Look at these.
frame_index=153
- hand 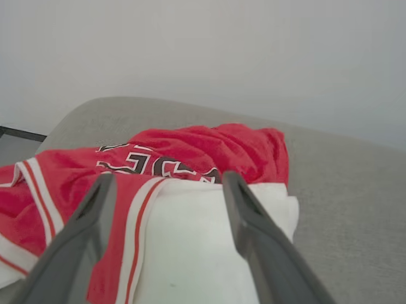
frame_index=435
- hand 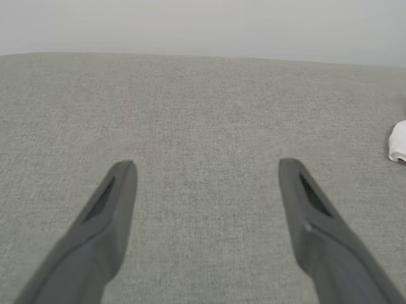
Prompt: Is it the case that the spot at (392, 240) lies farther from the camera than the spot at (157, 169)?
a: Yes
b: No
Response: b

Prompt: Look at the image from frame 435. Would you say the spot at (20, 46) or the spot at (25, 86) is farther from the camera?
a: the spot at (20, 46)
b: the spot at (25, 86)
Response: a

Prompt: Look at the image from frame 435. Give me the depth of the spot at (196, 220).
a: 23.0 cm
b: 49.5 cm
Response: a

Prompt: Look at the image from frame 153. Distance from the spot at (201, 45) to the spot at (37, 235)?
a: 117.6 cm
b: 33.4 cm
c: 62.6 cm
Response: b

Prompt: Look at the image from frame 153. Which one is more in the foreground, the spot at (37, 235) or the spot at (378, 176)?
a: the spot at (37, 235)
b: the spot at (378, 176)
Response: a

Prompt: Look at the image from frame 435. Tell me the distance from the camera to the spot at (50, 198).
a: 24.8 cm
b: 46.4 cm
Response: a

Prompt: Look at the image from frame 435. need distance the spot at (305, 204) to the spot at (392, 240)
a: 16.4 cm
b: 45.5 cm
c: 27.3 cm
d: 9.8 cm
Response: a

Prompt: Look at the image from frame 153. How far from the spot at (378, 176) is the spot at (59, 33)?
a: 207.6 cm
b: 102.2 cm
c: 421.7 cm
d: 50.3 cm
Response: d

